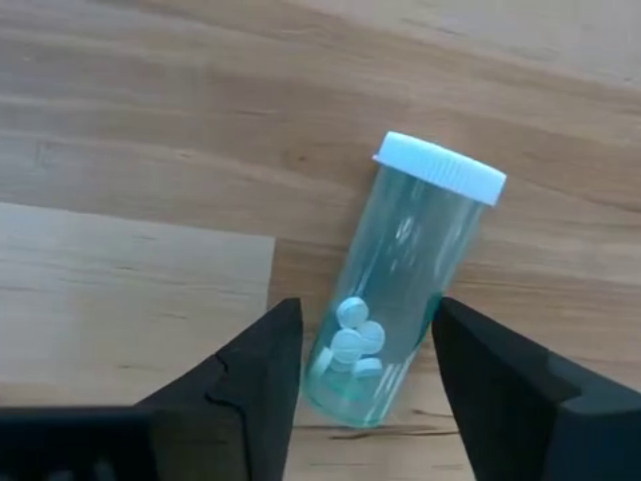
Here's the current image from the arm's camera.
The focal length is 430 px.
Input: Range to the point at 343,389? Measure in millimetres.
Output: 104
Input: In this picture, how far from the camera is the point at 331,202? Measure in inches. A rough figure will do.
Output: 4
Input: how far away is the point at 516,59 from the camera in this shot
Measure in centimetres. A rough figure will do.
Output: 10
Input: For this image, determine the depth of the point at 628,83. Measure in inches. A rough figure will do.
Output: 4
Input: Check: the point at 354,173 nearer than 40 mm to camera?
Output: no
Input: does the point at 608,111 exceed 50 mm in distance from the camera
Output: yes
